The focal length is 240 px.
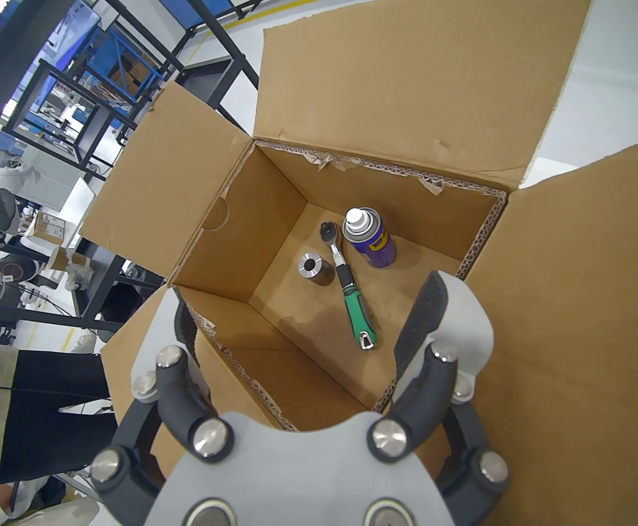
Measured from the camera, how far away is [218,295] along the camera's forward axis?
0.397 meters

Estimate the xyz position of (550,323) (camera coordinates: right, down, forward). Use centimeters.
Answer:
(11.6, 2.8, 11.2)

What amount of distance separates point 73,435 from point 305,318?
0.809m

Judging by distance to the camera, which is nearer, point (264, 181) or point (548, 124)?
point (548, 124)

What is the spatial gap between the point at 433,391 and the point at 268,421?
161 millimetres

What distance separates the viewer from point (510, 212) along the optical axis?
154mm

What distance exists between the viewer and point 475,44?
14.5 centimetres

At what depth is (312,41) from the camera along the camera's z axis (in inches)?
8.84

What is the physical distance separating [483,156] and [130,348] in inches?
15.79

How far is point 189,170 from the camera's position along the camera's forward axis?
0.313 m

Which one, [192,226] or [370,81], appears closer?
[370,81]

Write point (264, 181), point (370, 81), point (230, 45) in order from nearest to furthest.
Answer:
point (370, 81)
point (264, 181)
point (230, 45)

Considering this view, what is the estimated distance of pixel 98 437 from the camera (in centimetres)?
67.7

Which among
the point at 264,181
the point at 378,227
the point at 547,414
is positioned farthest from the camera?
the point at 264,181

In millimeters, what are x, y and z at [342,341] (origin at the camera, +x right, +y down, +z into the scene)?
(40, 106, 336)

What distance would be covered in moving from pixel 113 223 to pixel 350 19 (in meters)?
0.345

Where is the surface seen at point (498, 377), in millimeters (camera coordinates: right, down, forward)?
(96, 58, 121)

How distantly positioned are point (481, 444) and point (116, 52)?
366.4 cm

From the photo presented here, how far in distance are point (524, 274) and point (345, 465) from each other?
143 mm

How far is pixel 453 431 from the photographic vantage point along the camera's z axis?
0.075 meters

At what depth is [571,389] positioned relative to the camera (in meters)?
0.094

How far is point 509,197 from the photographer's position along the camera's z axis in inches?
6.29

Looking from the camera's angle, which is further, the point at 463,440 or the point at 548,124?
the point at 548,124
